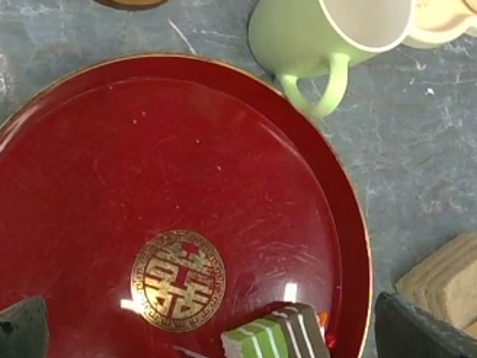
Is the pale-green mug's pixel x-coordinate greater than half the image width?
Yes.
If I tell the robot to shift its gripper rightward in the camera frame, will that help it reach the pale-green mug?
Yes.
